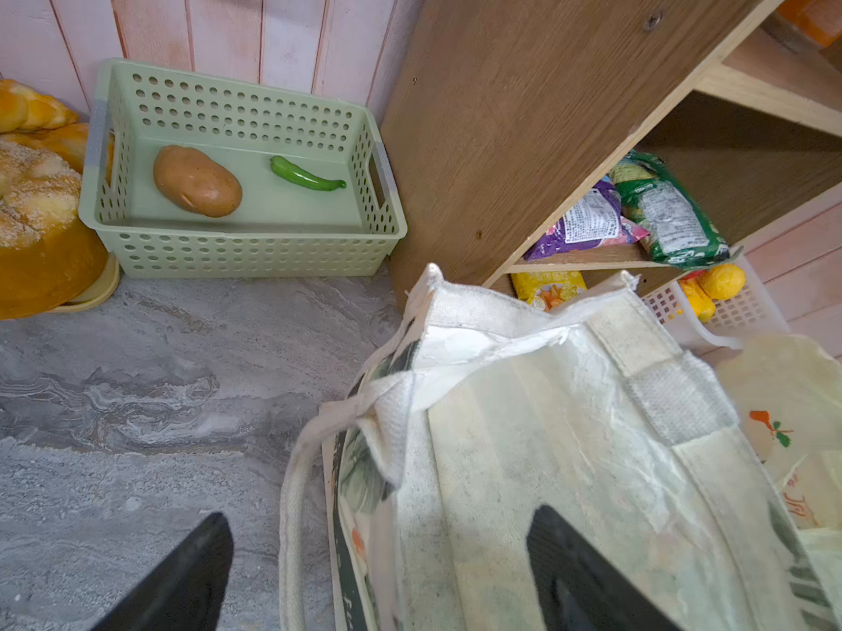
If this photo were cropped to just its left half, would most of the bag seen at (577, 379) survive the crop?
no
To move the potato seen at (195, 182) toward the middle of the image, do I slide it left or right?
right
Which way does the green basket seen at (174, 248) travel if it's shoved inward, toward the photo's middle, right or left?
right
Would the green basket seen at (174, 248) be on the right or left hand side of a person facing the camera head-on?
right
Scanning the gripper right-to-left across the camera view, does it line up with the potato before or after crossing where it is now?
after
